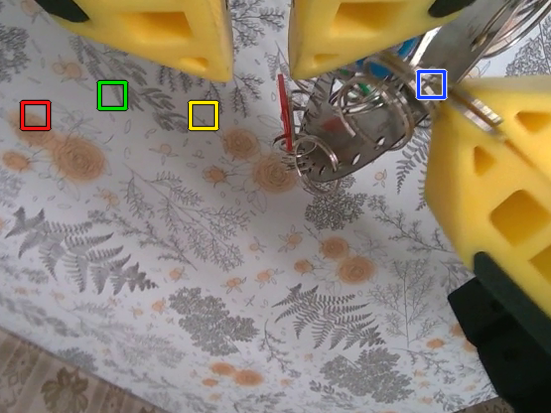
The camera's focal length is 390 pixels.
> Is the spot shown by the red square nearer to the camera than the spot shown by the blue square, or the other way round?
spot shown by the blue square
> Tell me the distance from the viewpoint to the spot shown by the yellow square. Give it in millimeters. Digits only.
312
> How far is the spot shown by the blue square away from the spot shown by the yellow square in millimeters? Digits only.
238
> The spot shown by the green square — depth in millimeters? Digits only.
301
